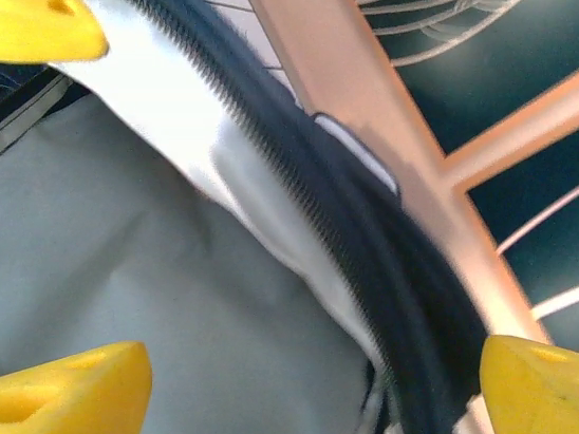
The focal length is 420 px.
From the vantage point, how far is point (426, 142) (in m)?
0.473

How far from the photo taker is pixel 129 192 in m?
0.251

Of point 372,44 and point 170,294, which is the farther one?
point 372,44

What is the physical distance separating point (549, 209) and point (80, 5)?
1.383 ft

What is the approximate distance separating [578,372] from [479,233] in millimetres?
408

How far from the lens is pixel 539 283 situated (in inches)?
16.22

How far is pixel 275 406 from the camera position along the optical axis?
239 mm

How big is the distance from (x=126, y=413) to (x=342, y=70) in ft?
1.697

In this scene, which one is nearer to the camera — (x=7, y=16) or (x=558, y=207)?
(x=7, y=16)

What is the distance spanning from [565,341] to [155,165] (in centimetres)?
41.5

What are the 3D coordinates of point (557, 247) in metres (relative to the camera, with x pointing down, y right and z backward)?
(0.030, 0.261, -0.395)

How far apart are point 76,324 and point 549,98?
422mm

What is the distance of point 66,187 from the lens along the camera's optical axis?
0.221 m

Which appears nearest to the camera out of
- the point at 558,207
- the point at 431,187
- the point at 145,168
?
the point at 145,168

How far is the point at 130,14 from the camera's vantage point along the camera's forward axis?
0.313 feet

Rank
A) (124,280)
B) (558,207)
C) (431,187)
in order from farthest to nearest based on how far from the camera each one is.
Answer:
1. (431,187)
2. (558,207)
3. (124,280)

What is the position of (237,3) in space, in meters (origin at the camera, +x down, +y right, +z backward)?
(-0.289, -0.071, -0.559)

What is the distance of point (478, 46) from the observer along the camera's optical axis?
418 millimetres

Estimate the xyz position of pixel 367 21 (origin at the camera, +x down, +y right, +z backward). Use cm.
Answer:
(-24.0, 9.5, -50.1)

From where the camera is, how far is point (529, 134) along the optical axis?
0.396 metres

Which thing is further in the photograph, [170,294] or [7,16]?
[170,294]

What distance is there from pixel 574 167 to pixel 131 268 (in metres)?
0.386

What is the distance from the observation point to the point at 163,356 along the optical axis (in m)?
0.221
